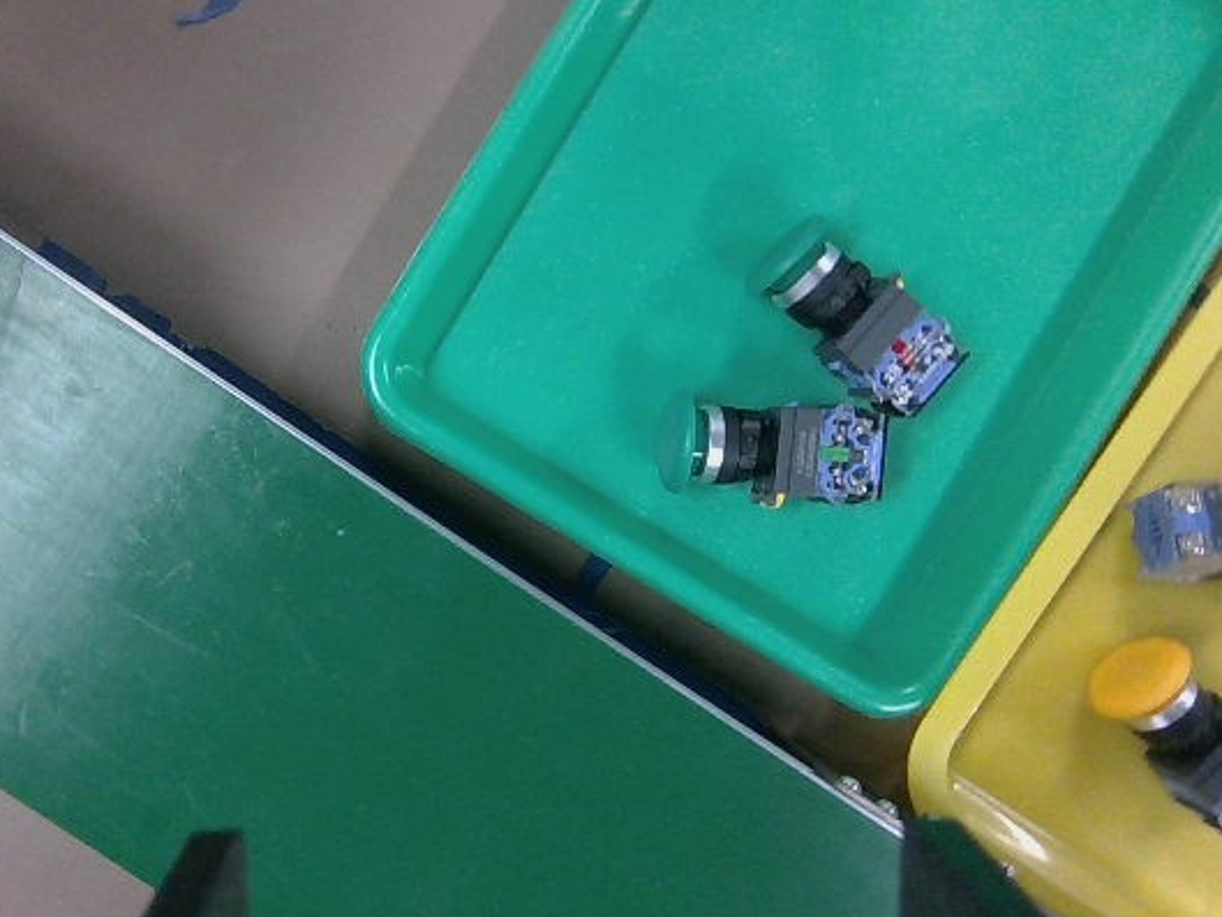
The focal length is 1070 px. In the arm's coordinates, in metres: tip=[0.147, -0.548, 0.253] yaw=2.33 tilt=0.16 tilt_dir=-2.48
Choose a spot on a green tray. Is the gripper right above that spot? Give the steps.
Green tray: pixel (978, 91)
Where the gripper would land: (517, 668)
Offset right in the image ~ 0.185 m
Offset up in the image ~ 0.211 m
Image right, in the arm's axes = (cos(yaw), sin(yaw)) = (cos(2.33), sin(2.33)) = (-0.688, 0.725)
Image up, in the arm's axes = (-sin(yaw), cos(yaw)) = (-0.725, -0.688)
Move = offset right * image right + offset up * image up = 0.185 * (-0.688, 0.725) + 0.211 * (-0.725, -0.688) = (-0.280, -0.011) m
Goal = tip + move = (0.147, -0.548) + (-0.280, -0.011) = (-0.133, -0.559) m
Distance to move = sqrt((-0.280)**2 + (-0.011)**2) = 0.280 m
Lined up (within 0.02 m)? 0.280 >= 0.02, so no
